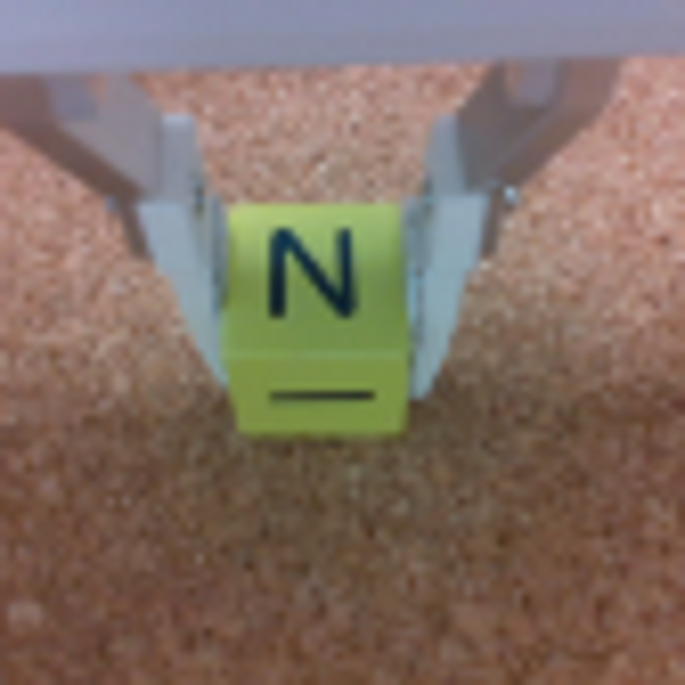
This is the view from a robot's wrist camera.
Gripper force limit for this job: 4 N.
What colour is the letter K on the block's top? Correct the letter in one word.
N
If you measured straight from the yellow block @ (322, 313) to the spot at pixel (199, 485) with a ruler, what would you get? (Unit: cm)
About 4.6 cm
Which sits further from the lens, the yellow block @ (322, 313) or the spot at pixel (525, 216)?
The spot at pixel (525, 216)
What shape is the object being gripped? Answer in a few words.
A cube-like block
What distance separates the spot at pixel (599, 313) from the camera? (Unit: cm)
About 19.4 cm
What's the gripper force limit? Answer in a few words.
4 N
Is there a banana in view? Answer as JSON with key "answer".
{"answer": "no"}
